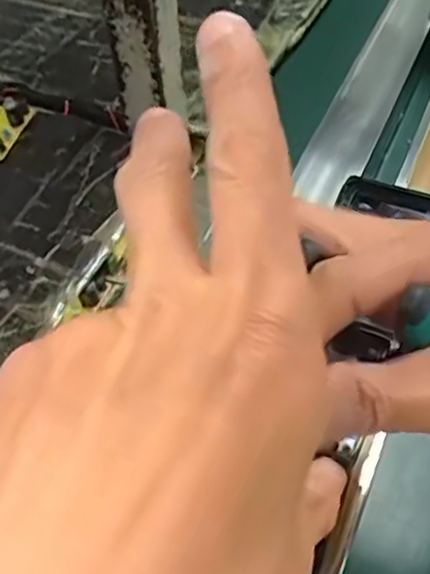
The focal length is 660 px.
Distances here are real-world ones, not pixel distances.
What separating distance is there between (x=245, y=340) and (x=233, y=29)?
0.091 m

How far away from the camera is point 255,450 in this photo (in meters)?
0.120

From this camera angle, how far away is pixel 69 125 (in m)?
0.547

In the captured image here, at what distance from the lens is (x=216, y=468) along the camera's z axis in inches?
4.61

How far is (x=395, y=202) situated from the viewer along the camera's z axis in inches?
18.48

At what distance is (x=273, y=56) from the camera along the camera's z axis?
0.676 meters

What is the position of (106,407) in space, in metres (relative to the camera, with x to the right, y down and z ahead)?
(-0.021, 0.023, 0.126)

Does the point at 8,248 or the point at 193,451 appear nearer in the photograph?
the point at 193,451

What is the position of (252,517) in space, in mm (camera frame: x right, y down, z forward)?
(7, 42, 119)

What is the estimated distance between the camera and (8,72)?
639mm

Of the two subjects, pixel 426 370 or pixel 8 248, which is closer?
pixel 426 370

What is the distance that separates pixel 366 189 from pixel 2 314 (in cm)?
26.5

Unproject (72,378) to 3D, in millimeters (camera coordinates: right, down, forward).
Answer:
(-29, 19, 134)

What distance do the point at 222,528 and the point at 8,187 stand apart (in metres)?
0.441

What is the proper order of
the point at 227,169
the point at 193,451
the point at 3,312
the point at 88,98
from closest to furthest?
the point at 193,451
the point at 227,169
the point at 3,312
the point at 88,98

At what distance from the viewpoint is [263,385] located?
4.92 inches

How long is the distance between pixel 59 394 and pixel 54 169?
409 millimetres

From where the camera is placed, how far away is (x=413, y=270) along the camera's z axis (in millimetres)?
207

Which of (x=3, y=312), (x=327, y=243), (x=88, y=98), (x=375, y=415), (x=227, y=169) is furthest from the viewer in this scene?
(x=88, y=98)

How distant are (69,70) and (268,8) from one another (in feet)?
0.732

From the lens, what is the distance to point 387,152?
590 millimetres

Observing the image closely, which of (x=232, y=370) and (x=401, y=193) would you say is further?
(x=401, y=193)

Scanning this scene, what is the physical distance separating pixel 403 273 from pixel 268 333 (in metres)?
0.092
